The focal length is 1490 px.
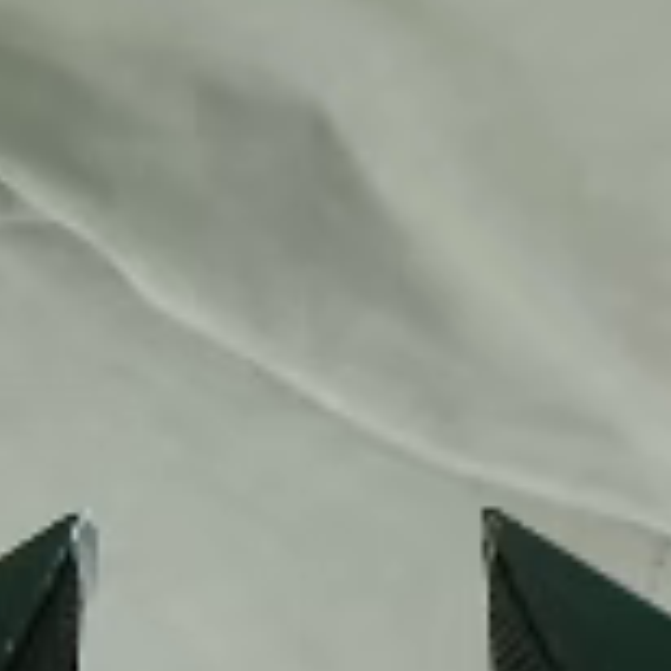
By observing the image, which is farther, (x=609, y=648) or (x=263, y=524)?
(x=263, y=524)

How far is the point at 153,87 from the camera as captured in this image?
0.379m

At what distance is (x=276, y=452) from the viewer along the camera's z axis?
0.389 meters

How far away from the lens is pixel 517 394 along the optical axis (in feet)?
1.195

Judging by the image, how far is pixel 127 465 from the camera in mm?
405

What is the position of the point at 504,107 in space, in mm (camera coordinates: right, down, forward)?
(39, -53, 351)

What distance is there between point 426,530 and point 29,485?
116 millimetres

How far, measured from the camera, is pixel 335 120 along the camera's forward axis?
0.364 metres

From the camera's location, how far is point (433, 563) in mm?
381

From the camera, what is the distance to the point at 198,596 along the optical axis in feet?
1.335

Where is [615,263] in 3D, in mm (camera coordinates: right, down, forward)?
(64, -16, 350)

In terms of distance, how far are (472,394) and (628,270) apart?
0.159ft

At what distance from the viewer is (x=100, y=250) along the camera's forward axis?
39.4cm

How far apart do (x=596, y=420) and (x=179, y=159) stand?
0.401ft

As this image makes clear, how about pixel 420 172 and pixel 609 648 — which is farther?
pixel 420 172

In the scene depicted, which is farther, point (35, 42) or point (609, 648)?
point (35, 42)

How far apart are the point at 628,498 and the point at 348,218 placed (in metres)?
0.094

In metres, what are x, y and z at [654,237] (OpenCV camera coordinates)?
(0.072, -0.022, 0.345)

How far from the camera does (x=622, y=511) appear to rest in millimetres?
361

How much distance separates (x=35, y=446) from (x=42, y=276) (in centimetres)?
4.9
